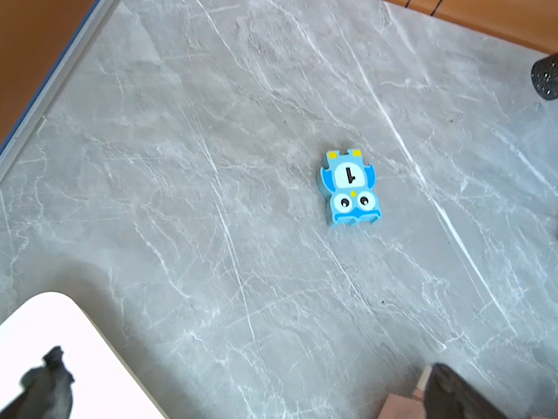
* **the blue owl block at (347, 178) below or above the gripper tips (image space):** Above.
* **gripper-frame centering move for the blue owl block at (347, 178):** Right: 3.6 inches and down: 2.8 inches.
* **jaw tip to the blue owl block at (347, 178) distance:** 11.0 inches.
